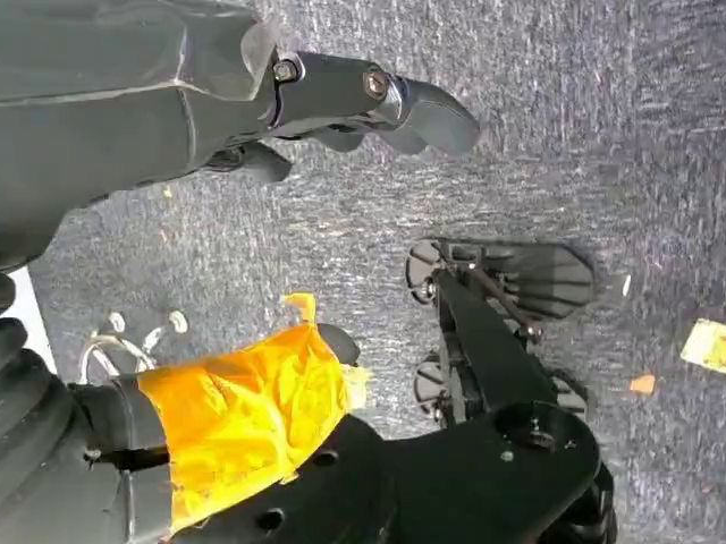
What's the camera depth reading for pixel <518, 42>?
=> ~555 mm
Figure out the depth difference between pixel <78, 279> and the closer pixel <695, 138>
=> ~595 mm
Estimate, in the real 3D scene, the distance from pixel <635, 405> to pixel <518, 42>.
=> ~461 mm
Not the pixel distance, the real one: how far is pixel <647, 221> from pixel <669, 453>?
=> ~297 mm
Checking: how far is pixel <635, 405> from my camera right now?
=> ~605 mm
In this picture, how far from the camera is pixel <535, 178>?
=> ~586 mm
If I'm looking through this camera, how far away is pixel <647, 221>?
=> ~543 mm
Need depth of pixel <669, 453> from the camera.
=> ~604 mm
